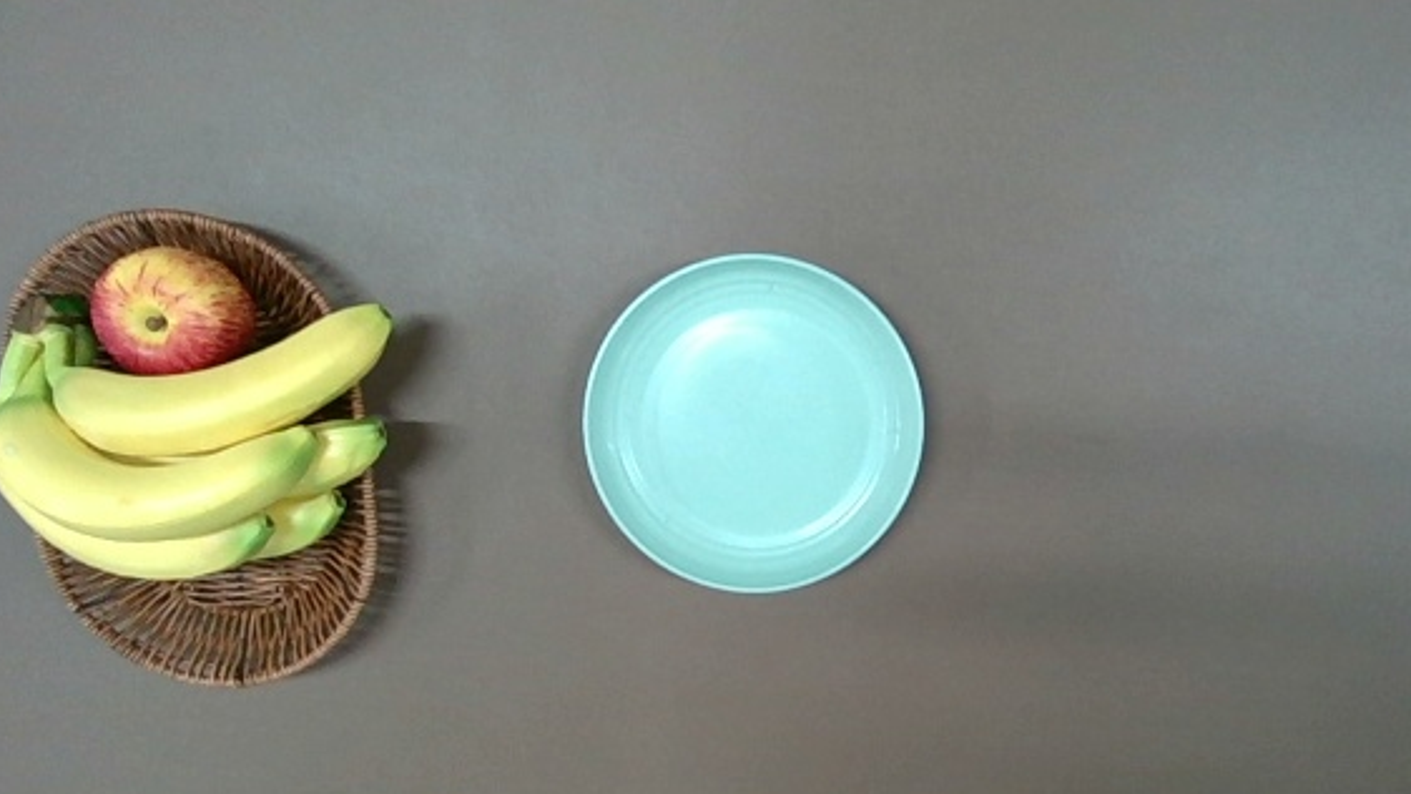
Which is the smaller physical object here, the red-yellow apple or the mint-green plate seen at x=751, y=413?
[A] the red-yellow apple [B] the mint-green plate
=> [A]
In relation to the mint-green plate seen at x=751, y=413, is the brown wicker basket seen at x=254, y=621 right or left in the image?
[A] right [B] left
=> [B]
Select right or left: where is the red-yellow apple relative to the mint-green plate seen at x=751, y=413 in the photo?
[A] left [B] right
=> [A]
If the robot picked up the brown wicker basket seen at x=254, y=621, which way would it have to carry it in the image to reach the mint-green plate seen at x=751, y=413, down or up?
[A] up [B] down
=> [A]
